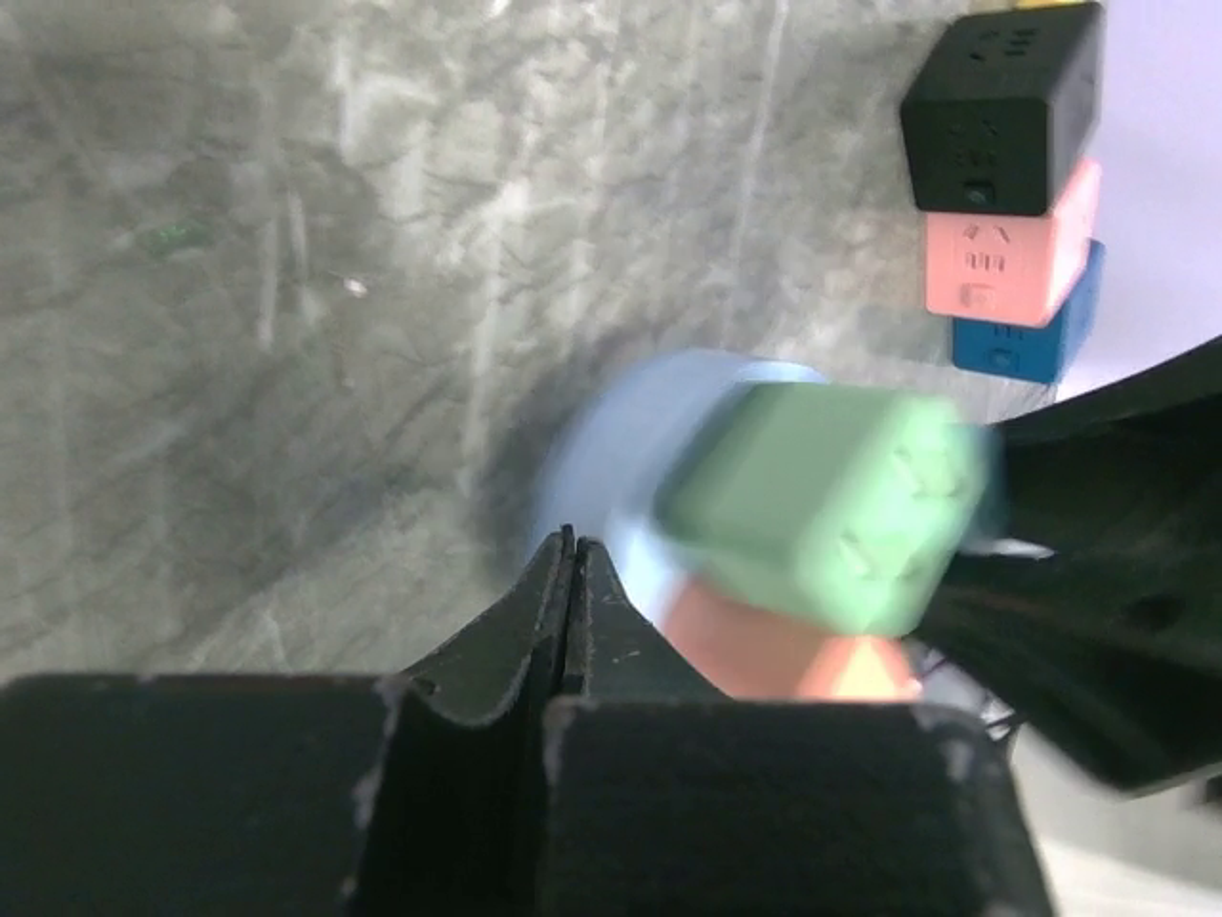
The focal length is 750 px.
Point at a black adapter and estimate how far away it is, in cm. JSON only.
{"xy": [999, 109], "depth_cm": 28.8}
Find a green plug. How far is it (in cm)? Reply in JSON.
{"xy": [821, 501], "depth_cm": 12.1}
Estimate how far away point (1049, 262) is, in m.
0.332
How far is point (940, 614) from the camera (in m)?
0.161
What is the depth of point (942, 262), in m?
0.366
